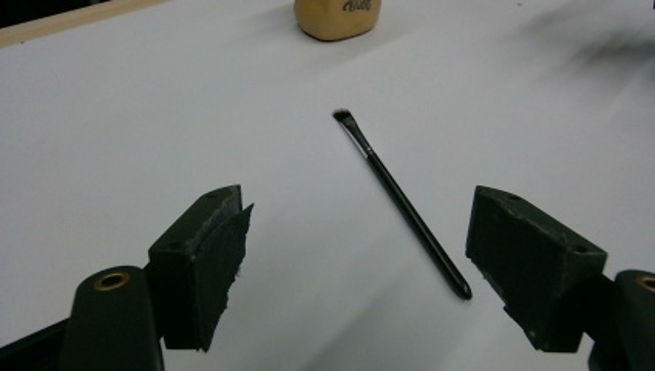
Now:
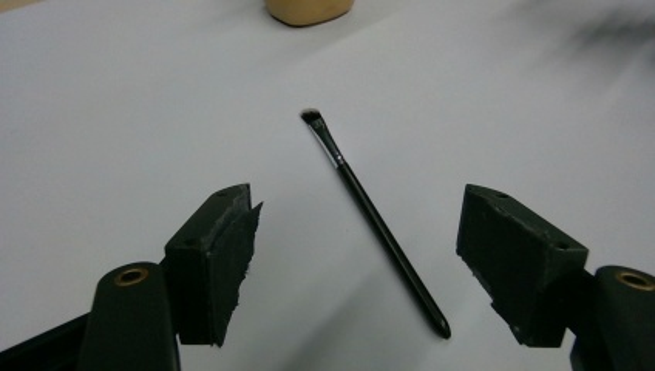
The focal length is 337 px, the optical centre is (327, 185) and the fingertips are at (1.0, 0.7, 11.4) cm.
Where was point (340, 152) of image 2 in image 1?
[369, 144]
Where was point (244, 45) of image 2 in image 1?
[280, 56]
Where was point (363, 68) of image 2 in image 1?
[388, 76]
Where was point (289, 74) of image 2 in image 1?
[320, 81]
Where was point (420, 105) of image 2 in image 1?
[441, 109]
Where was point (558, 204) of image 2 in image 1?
[567, 202]
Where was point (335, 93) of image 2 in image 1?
[363, 97]
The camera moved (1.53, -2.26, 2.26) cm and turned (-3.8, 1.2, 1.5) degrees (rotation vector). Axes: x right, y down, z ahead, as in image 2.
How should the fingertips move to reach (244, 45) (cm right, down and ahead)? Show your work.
Match in image 1: (280, 56)
Lens distortion: small
Corrected for the turn = (280, 56) rotated by (3.8, -1.2, -1.5) degrees = (268, 31)
Parallax in x = 268 − 244 = 24 px
Pixels from centre = 268 − 327 = -59 px
Depth = (focal length × move right − pixels from centre × move ahead) / parallax = (337 × 1.53 − (-59) × 2.26) / 24 = (515.61 − (-133.34)) / 24 = 648.95 / 24 = 27.0 cm
Right of the camera = (x − centre x) × depth / focal length = (244 − 327) × 27.0 / 337 = -6.6 cm
Down from the camera = (y − centre y) × depth / focal length = (45 − 185) × 27.0 / 337 = -11.2 cm
From the fingertips = (right, down, depth) − fingertips = (-6.6, -11.2, 27.0) − (1.0, 0.7, 11.4) = (-7.6, -11.9, 15.6) cm
If I closed now, would that point be between the fingertips? no
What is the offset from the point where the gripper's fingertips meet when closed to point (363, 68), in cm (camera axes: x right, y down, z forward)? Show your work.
Match in image 1: (388, 76)
Lens distortion: small
Corrected for the turn = (388, 76) rotated by (3.8, -1.2, -1.5) degrees = (379, 50)
Parallax in y = 50 − 68 = -18 px
Pixels from centre = 50 − 185 = -135 px
Depth = (focal length × move down − pixels from centre × move ahead) / parallax = (337 × (-2.26) − (-135) × 2.26) / (-18) = (-761.62 − (-305.1)) / (-18) = -456.52 / (-18) = 25.4 cm
Right of the camera = (x − centre x) × depth / focal length = (363 − 327) × 25.4 / 337 = 2.7 cm
Down from the camera = (y − centre y) × depth / focal length = (68 − 185) × 25.4 / 337 = -8.8 cm
From the fingertips = (right, down, depth) − fingertips = (2.7, -8.8, 25.4) − (1.0, 0.7, 11.4) = (1.7, -9.5, 14.0) cm
If I closed now, would that point be between the fingertips? no
